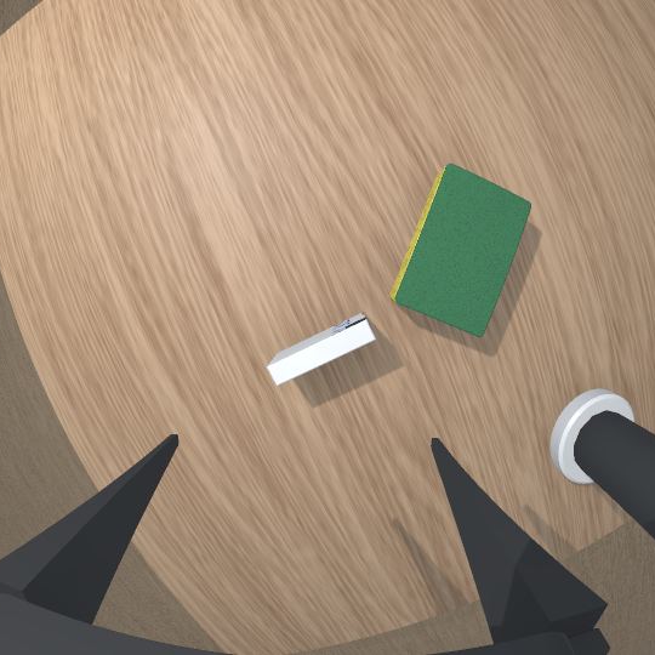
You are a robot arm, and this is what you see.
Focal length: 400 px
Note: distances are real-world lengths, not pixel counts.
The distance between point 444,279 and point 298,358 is 11.2 centimetres.
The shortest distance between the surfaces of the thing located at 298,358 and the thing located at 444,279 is 2.3 centimetres.
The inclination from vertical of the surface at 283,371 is 90°.
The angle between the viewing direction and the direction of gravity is 9°.
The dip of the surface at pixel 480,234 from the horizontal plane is 0°.
